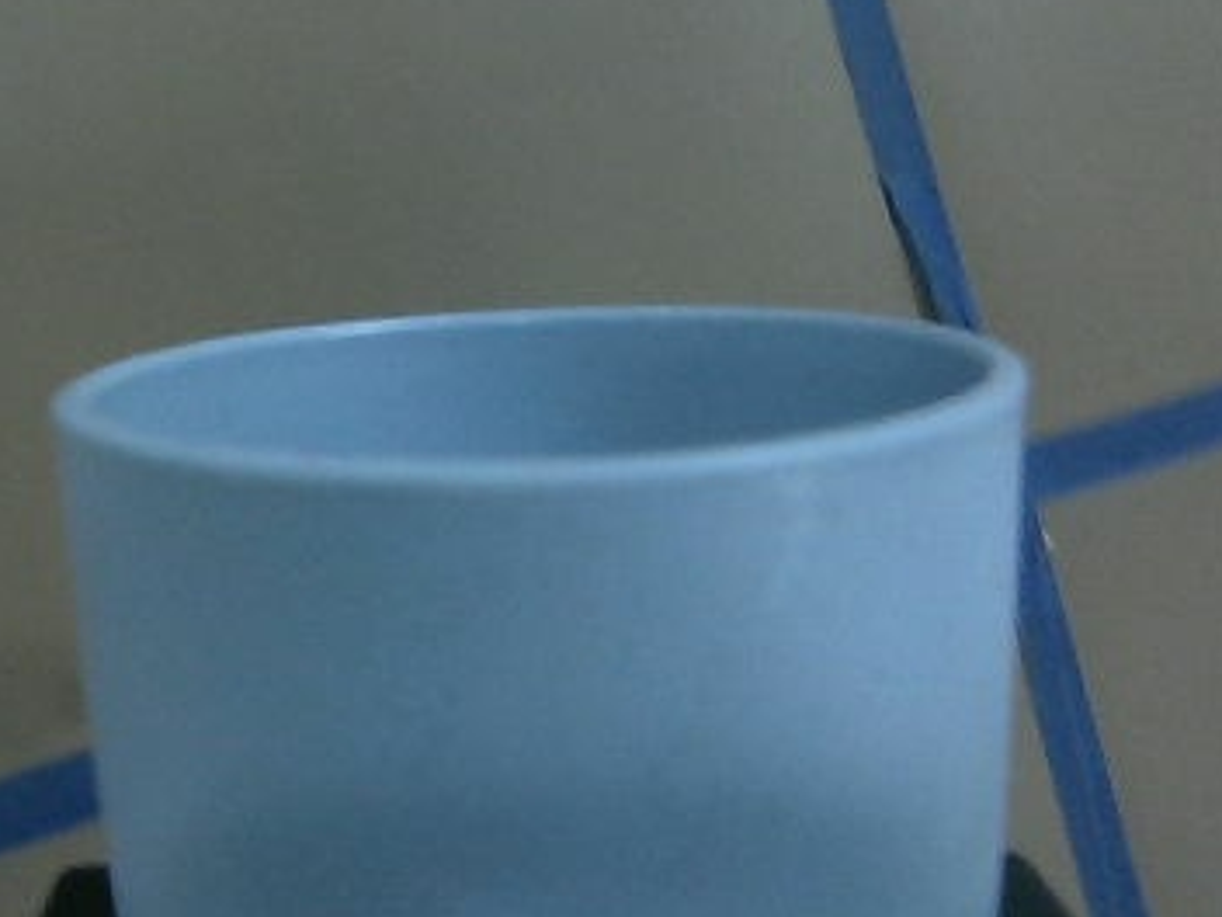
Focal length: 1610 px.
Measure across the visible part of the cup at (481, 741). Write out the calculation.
True span ≈ 8.1 cm
Edge pixels: (95, 741), (1011, 741)
Apparent span = 1011 - 95 = 916 px
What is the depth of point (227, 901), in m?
0.123
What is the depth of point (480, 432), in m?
0.191
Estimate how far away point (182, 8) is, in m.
0.239
